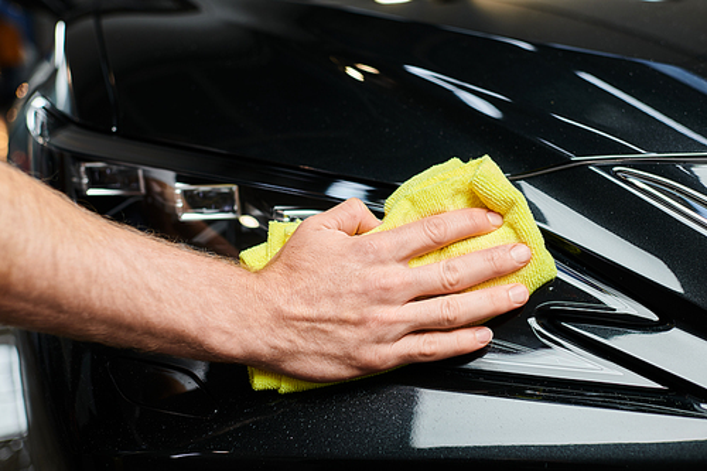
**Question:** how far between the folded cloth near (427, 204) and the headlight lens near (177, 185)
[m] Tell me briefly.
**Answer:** distance from the folded cloth near (427, 204) to the headlight lens near (177, 185) is roughly 0.19 meters

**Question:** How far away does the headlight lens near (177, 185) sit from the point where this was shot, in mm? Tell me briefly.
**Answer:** Looking through the camera, the headlight lens near (177, 185) is about 542 millimeters away.

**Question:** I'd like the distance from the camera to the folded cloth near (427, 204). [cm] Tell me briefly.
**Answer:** From where the picture was taken, the folded cloth near (427, 204) is about 48 centimeters away.

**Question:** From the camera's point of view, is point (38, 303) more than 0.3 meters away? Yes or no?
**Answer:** Yes.

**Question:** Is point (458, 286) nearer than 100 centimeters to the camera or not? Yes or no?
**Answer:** Yes.

